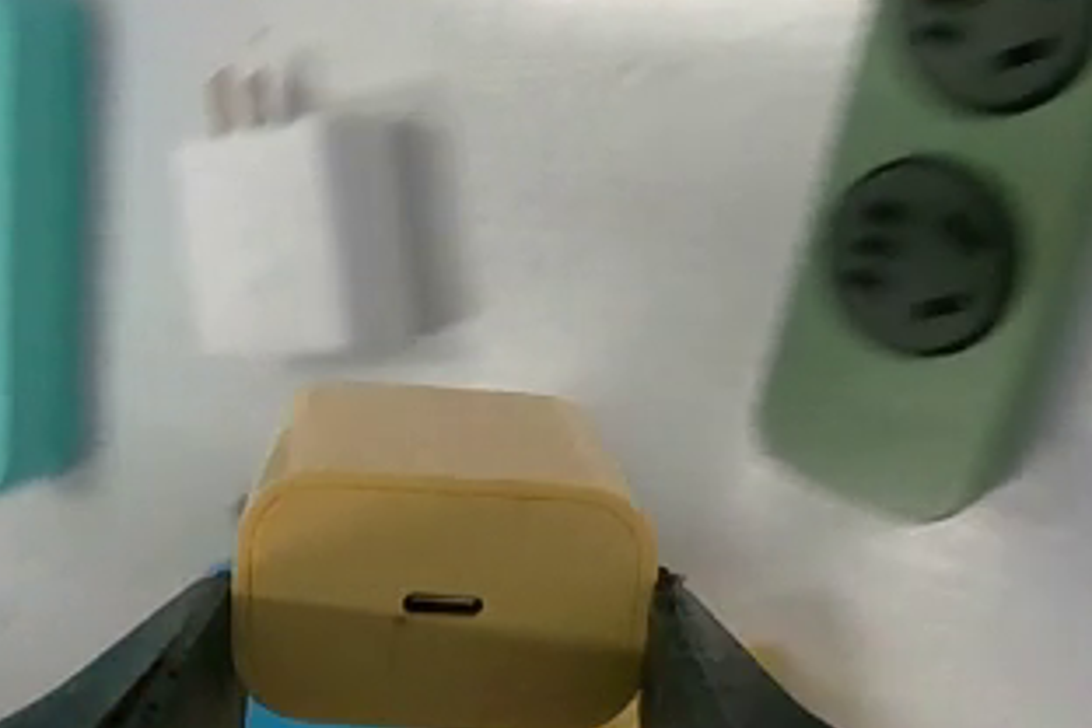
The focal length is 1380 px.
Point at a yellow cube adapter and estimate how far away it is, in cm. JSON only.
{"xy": [442, 540], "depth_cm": 13.6}
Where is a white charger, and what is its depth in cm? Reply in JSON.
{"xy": [295, 190], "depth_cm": 32.5}
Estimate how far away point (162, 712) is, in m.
0.108
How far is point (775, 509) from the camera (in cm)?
30.6
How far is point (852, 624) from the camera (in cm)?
30.0
